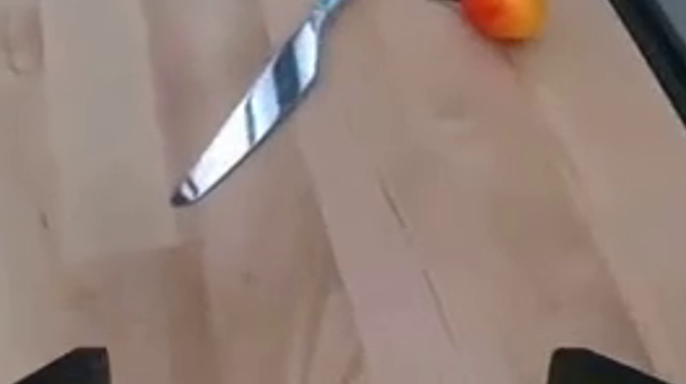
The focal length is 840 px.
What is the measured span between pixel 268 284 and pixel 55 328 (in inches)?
2.86

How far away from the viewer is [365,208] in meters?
0.308

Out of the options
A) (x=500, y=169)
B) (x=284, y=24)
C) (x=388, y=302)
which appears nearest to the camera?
(x=388, y=302)

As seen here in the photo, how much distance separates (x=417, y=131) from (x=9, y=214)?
15.6 cm

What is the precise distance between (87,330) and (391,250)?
4.25 inches

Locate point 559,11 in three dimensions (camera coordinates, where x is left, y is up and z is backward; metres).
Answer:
(-0.091, 0.077, -0.377)

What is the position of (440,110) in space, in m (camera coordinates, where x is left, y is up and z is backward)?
(-0.037, 0.031, -0.339)

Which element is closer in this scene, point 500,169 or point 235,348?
point 235,348

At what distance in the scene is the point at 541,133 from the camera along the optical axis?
0.336 meters

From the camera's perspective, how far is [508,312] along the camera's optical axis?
289mm

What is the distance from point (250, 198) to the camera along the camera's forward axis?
0.306 m

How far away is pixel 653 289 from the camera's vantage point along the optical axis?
11.80 inches

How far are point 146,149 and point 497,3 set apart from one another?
151mm

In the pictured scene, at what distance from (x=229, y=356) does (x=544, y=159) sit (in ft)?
0.468

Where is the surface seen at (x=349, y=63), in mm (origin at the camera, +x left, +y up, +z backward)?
(-1, 52, -348)

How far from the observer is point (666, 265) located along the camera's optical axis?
0.306m

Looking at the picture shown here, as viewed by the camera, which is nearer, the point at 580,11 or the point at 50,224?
the point at 50,224

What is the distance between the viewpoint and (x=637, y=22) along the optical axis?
14.80 inches

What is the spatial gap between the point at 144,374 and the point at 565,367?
7.30 inches

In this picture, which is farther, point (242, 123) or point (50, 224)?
point (242, 123)

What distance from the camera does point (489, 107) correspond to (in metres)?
0.342

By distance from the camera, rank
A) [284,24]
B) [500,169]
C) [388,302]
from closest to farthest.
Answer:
[388,302] → [500,169] → [284,24]

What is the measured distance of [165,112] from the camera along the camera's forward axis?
12.82 inches
